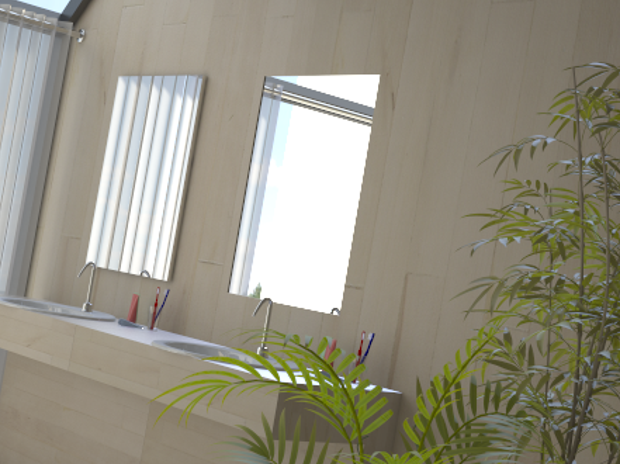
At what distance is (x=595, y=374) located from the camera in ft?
9.76

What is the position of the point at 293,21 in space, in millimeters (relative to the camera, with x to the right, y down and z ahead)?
(-66, -815, 4814)

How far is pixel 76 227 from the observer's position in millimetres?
5786

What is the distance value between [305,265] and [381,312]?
0.45m

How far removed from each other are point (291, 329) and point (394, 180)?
70 cm

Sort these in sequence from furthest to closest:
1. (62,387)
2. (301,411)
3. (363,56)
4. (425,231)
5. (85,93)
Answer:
(85,93) → (62,387) → (363,56) → (425,231) → (301,411)

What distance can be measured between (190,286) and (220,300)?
21cm

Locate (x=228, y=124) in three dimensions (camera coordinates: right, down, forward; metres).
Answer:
(-0.33, -0.44, 5.03)

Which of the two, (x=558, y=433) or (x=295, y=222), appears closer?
(x=558, y=433)

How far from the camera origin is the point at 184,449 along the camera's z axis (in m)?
4.70

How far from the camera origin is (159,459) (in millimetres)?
4812

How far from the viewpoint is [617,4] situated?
145 inches

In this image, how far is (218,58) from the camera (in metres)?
5.15

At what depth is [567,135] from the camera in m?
3.76

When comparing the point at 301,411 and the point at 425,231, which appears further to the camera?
the point at 425,231

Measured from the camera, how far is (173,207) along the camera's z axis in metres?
5.19

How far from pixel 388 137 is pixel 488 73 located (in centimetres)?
46

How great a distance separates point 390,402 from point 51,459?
1.97 meters

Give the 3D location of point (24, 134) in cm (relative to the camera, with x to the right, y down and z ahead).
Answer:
(-136, -47, 590)

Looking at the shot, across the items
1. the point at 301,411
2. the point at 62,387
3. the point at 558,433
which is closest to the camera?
the point at 558,433

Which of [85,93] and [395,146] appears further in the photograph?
[85,93]

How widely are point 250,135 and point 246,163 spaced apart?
0.11 meters

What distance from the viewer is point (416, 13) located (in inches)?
170
